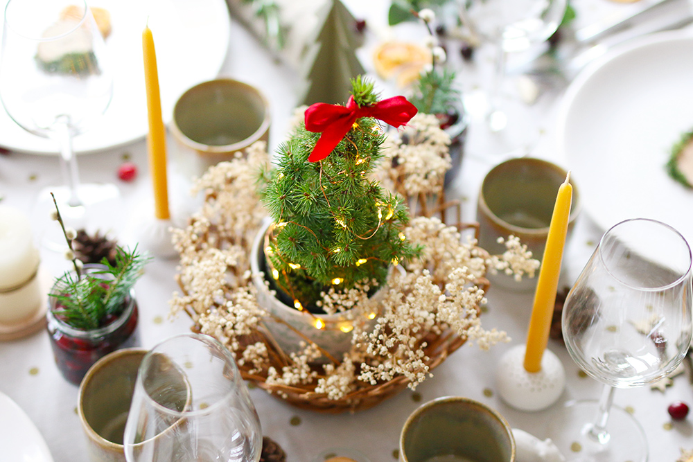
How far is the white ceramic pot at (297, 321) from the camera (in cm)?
69.6
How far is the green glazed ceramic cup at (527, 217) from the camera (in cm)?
86.9
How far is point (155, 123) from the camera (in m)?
0.78
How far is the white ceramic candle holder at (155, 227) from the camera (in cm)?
86.6
